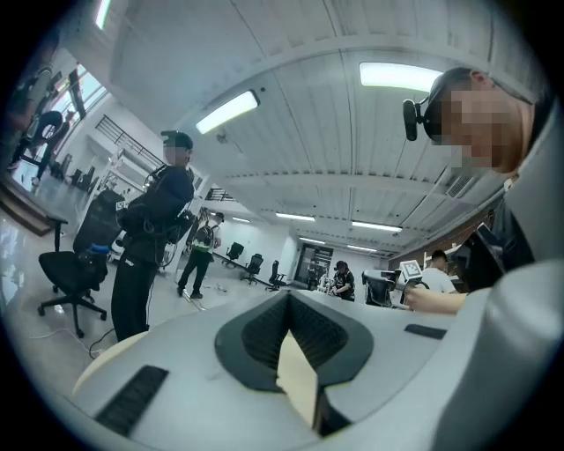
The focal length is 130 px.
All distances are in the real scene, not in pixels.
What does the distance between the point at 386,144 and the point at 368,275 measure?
1.923 meters

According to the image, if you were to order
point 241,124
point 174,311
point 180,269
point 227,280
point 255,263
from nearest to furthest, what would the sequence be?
point 174,311 → point 241,124 → point 180,269 → point 227,280 → point 255,263

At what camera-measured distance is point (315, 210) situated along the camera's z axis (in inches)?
154.33

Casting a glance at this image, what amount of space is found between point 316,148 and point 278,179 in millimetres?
1147

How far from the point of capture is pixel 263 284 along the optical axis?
469.5 centimetres

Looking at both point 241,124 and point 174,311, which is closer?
point 174,311

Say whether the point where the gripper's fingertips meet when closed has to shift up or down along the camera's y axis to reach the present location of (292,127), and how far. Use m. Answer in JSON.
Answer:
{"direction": "up", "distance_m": 1.426}

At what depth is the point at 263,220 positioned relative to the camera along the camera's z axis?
5.110 m

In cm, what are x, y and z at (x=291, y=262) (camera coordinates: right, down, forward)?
(29.0, 152.6, 511.5)

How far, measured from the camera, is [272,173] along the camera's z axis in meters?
2.889

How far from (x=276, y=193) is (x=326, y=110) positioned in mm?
2534

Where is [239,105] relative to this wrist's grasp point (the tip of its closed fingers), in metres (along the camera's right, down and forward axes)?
(-0.499, -1.357, 1.027)

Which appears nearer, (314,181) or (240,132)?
(240,132)

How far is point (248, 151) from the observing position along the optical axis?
2381 mm

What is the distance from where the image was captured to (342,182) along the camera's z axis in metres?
2.192

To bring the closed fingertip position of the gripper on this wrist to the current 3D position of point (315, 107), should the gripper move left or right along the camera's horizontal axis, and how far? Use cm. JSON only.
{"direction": "right", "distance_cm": 37.9}

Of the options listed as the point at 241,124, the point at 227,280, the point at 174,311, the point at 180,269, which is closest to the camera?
the point at 174,311

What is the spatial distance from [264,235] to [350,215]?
3.141 meters

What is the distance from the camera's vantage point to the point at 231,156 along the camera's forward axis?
8.637 feet

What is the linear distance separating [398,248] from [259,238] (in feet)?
18.081

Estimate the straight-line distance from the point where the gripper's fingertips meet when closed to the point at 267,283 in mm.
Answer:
5054

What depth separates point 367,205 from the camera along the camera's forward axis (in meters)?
2.855

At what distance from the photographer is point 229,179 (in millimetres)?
3579

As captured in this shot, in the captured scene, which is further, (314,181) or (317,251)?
(317,251)

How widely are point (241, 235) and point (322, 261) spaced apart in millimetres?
3427

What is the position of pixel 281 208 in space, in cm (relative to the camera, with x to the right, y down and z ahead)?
(-8.1, -52.5, 457.2)

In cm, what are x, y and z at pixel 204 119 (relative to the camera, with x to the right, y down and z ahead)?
(-108.0, -142.7, 138.4)
